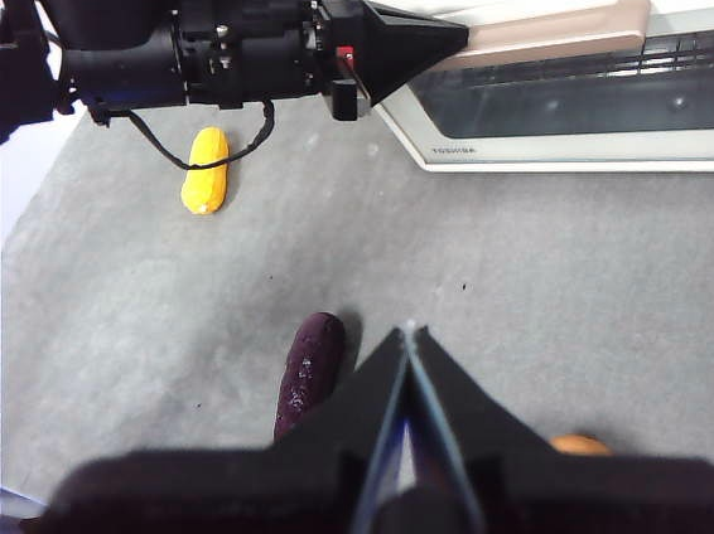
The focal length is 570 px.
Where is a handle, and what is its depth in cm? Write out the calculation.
Pixel: (614, 27)
Edges: (468, 42), (646, 21)
Size in pixels = sqrt((646 - 468)^2 + (42 - 21)^2) = 179 px
True size: about 9.9 cm
Depth = focal length * true size / size in pixels = 570 * 9.9 / 179 = 31.5 cm
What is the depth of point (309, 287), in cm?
55.3
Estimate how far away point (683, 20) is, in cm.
30.4
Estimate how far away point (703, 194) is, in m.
0.43
